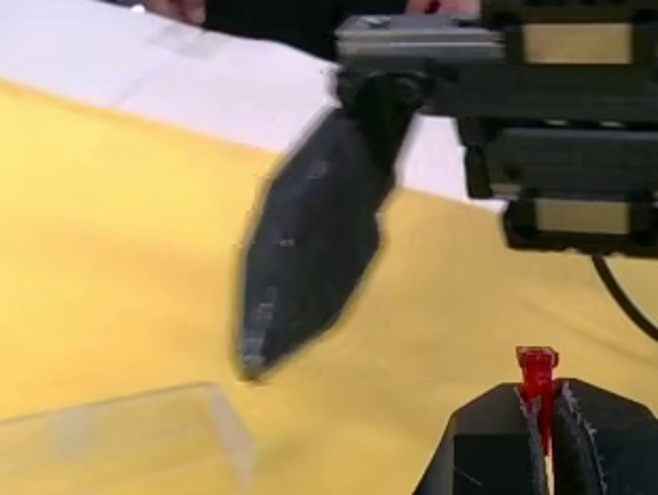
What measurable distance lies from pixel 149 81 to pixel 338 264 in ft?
1.48

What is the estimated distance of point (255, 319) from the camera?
0.473ft

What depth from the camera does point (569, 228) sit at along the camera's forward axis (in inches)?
6.83

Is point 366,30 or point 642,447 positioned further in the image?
point 366,30

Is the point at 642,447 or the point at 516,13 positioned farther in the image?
the point at 516,13

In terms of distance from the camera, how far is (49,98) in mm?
488

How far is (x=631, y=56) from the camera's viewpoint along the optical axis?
0.483ft

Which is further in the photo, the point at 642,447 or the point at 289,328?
the point at 289,328

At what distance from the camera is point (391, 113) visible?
0.17m

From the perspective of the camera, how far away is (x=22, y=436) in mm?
275

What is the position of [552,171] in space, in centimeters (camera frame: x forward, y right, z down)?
(16.7, 4.5, -1.6)

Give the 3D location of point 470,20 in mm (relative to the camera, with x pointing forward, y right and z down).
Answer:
(164, 27, -43)

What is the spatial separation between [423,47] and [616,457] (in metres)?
0.11

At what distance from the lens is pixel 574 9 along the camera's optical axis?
0.14m

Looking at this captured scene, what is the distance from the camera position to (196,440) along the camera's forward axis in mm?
284

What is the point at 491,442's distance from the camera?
76mm

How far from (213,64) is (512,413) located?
1.947ft

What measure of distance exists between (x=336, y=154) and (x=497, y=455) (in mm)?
98

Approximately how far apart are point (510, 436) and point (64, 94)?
497 mm

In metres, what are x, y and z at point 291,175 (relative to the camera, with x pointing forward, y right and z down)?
(0.161, -0.006, -0.013)

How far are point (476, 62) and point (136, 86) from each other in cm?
43.8
